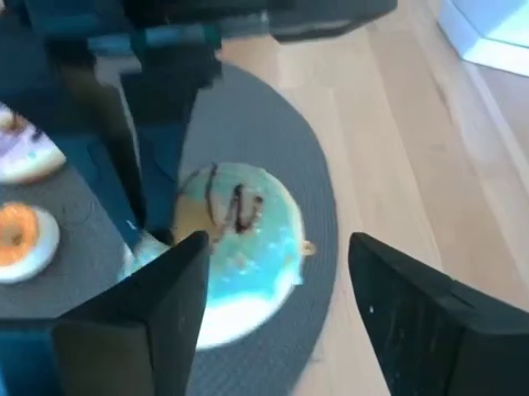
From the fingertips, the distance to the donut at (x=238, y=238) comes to 2.0 cm.
